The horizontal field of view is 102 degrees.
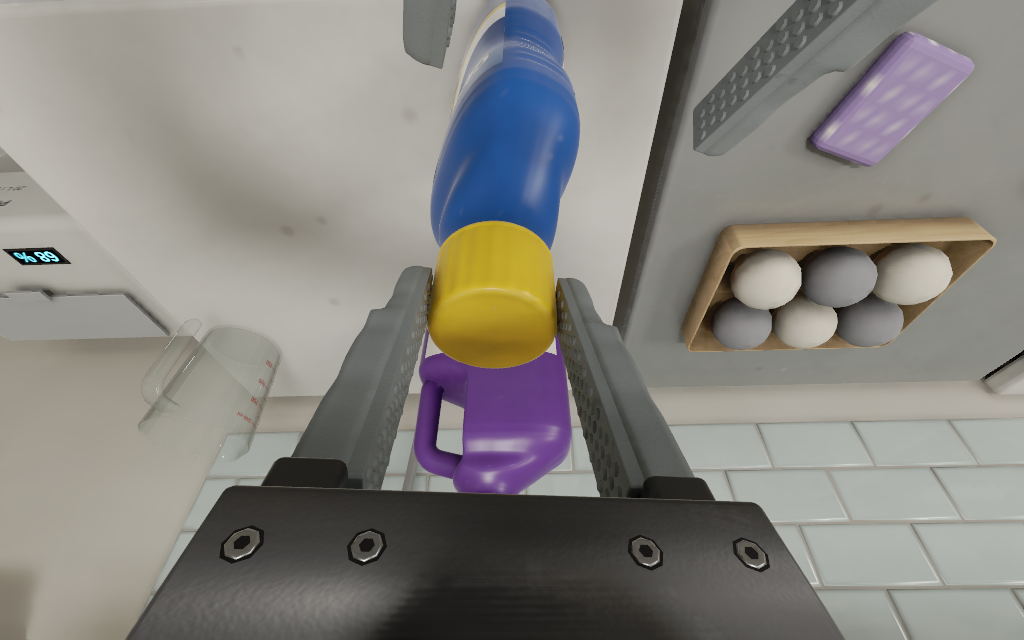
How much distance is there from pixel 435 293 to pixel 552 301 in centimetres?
4.2

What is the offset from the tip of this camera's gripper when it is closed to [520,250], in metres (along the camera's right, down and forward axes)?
(0.010, -0.014, -0.017)

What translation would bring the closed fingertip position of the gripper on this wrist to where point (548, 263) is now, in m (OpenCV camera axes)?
(0.022, -0.010, -0.007)

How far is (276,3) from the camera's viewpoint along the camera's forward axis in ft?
0.97

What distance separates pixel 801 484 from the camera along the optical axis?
24.05 inches

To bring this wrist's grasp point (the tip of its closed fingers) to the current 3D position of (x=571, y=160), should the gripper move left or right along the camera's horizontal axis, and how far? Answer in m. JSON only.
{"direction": "right", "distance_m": 0.035}

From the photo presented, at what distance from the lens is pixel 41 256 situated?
24.28 inches

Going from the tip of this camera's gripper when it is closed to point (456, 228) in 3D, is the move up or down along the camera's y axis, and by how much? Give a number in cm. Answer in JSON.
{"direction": "up", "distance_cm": 2.6}

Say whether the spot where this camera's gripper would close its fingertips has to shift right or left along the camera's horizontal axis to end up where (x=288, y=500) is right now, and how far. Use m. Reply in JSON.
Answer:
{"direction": "left", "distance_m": 0.024}

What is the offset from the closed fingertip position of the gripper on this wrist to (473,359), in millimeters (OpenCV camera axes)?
(-8, 28, -1)

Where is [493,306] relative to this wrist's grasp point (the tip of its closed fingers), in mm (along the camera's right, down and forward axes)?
(1, 7, -25)

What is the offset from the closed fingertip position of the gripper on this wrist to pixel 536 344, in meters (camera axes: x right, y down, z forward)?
(0.017, 0.021, -0.009)

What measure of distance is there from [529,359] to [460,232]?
5.7cm

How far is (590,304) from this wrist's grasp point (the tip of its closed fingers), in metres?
0.04

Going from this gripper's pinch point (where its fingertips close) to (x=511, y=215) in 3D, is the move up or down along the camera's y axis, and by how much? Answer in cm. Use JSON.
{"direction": "up", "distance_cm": 3.0}

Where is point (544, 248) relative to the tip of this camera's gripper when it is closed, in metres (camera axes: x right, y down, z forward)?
(0.020, -0.017, -0.003)

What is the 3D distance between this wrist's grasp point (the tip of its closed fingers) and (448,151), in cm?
7.8

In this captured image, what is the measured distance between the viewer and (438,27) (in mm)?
102

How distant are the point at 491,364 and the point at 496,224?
0.06m

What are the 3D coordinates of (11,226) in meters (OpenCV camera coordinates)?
(-0.708, -0.132, 0.583)
